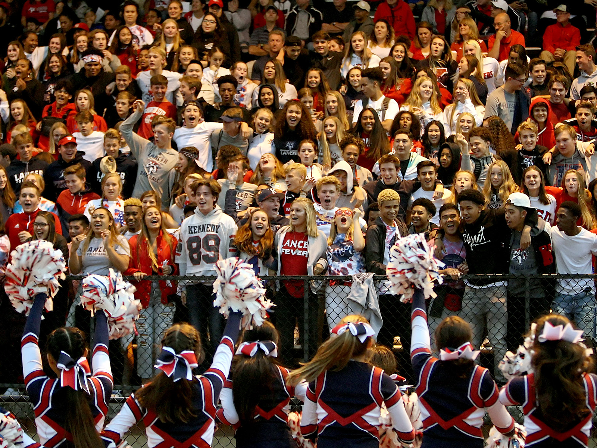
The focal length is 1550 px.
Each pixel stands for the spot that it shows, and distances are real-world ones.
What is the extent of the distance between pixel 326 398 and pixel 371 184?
7.79 m

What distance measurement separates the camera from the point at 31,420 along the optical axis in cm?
1276

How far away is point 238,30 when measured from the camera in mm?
24767

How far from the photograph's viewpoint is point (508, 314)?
477 inches

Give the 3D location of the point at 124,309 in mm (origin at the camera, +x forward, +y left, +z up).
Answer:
(8751, 983, -485)

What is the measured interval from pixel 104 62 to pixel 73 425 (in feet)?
48.6

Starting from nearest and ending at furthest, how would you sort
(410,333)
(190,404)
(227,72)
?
(190,404)
(410,333)
(227,72)

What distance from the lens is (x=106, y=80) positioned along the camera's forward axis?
21.1m

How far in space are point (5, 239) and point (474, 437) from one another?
23.6 ft

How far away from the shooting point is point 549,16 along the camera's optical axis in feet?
80.1

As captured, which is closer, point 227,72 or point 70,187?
point 70,187

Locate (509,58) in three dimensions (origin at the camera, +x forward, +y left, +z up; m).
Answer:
(20.72, -2.83, 2.21)

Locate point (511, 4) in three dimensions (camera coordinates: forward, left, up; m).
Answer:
(24.42, -3.37, 3.46)

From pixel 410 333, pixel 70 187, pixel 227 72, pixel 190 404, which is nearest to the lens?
pixel 190 404

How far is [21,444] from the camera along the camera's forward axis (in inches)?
333

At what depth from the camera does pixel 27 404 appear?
12479 millimetres

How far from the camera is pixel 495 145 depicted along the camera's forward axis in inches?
662

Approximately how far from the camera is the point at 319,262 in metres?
12.9

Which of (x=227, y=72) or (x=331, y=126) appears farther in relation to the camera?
(x=227, y=72)

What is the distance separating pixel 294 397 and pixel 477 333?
2.02 m

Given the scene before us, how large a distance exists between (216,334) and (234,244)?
56.1 inches

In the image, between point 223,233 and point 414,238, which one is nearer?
point 414,238

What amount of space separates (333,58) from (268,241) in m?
8.13
